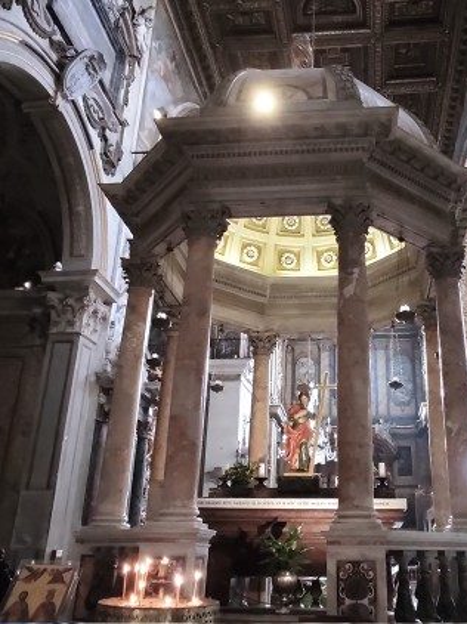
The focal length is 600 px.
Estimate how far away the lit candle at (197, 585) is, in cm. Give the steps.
Endpoints: (197, 567), (193, 604)
Actual span ≈ 38.5 cm
Span in the image = √((197 − 193)² + (604 − 567)²) = 37 px
Depth = focal length × actual span / span in the image = 600 × 38.5 / 37 = 624.3 cm
